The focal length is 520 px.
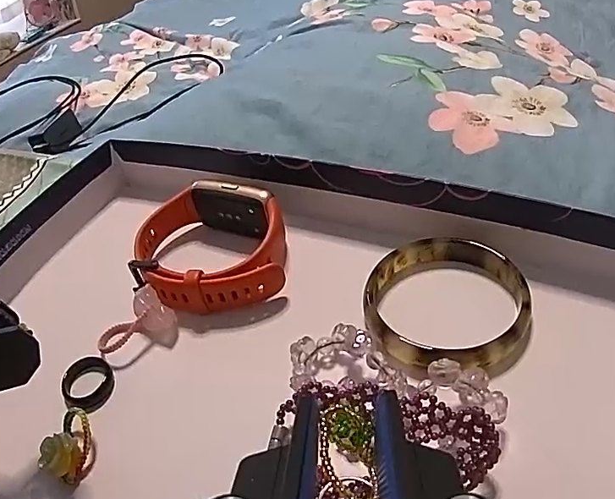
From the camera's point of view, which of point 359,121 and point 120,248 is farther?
point 359,121

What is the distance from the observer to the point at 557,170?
1.192ft

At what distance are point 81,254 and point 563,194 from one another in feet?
1.043

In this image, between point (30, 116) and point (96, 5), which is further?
point (96, 5)

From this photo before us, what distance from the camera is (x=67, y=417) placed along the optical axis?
0.545 ft

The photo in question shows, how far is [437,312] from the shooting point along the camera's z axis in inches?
7.33

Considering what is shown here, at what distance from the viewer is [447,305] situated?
0.188 meters

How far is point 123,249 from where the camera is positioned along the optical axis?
9.68 inches

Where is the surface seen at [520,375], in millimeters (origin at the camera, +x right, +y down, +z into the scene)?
(71, 42, 160)

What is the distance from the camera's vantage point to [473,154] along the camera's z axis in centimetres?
38.0

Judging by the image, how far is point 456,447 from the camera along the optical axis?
5.10 inches

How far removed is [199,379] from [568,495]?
0.424 feet

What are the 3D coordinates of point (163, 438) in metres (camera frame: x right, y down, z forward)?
(-0.049, 0.063, 0.163)

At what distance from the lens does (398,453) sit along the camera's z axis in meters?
0.093

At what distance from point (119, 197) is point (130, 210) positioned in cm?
1.8

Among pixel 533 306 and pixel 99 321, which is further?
pixel 99 321

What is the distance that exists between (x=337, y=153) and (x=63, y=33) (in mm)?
2219

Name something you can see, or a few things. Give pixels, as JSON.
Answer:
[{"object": "black ring", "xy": [85, 378]}]
